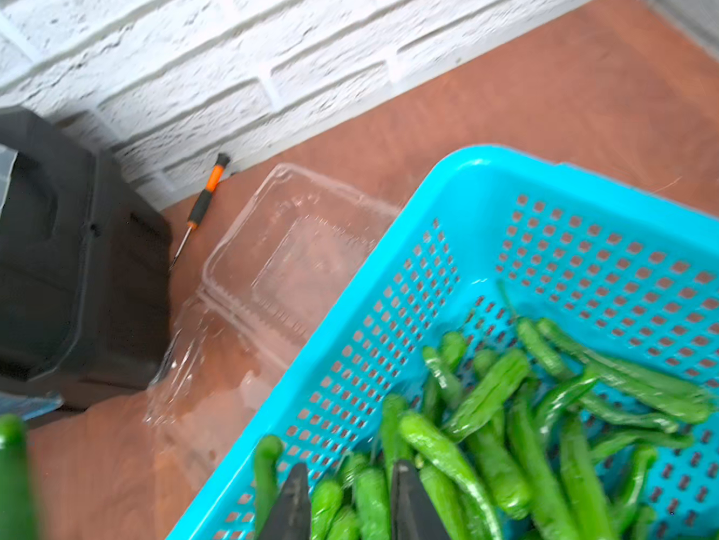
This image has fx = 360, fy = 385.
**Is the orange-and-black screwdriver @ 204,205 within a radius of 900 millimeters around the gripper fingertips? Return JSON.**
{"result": true}

